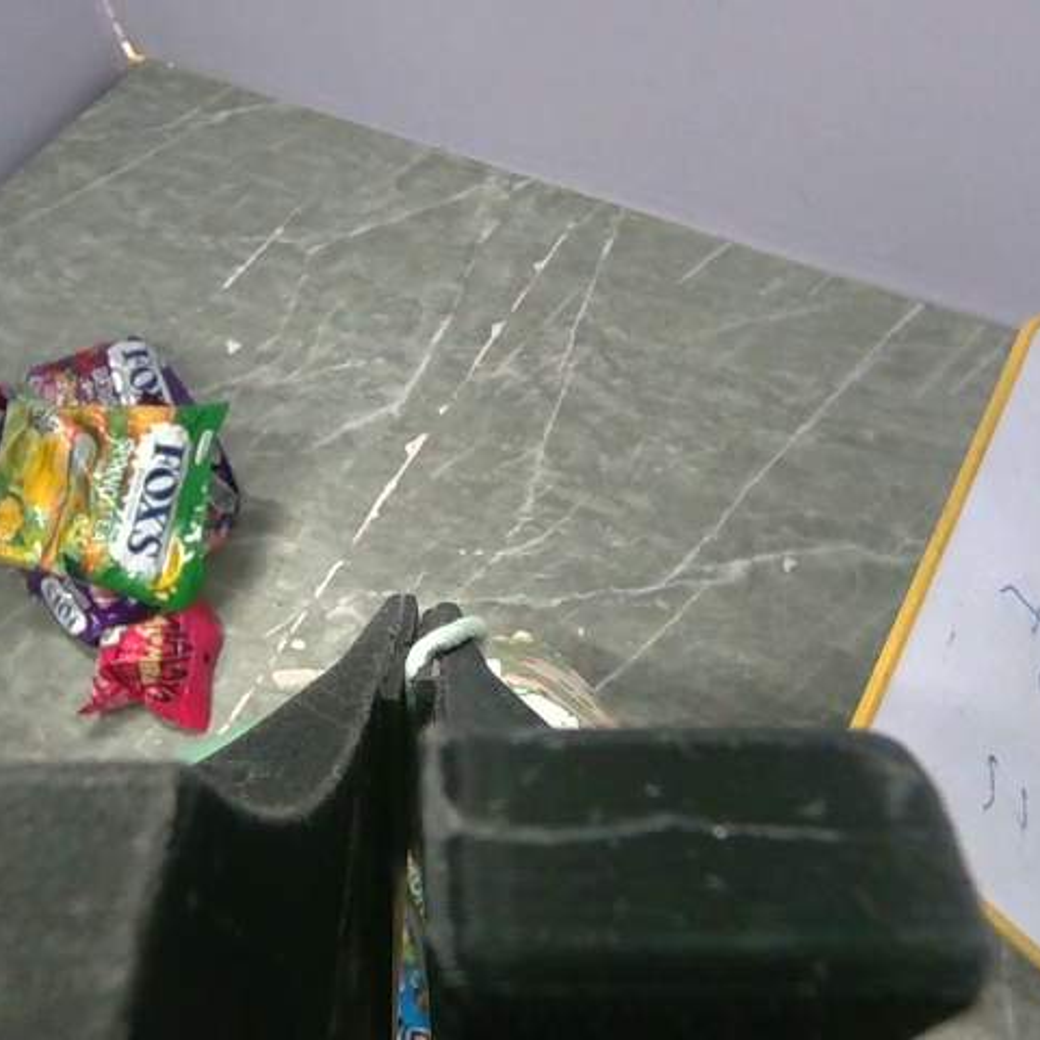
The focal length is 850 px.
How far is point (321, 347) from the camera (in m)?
0.659
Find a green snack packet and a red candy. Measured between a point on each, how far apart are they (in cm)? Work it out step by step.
Green snack packet: pixel (89, 492), depth: about 52.6 cm
Red candy: pixel (159, 661), depth: about 50.7 cm
Offset in the image plane: about 11.3 cm
Depth offset = 52.6 - 50.7 = 1.9 cm
Straight-line distance = sqrt(offset in the image plane^2 + depth offset^2) = sqrt(11.3^2 + 1.9^2) = 11.5 cm
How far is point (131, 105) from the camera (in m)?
0.832
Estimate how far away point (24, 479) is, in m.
0.533
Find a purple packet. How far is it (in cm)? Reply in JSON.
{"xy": [109, 373], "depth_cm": 61.2}
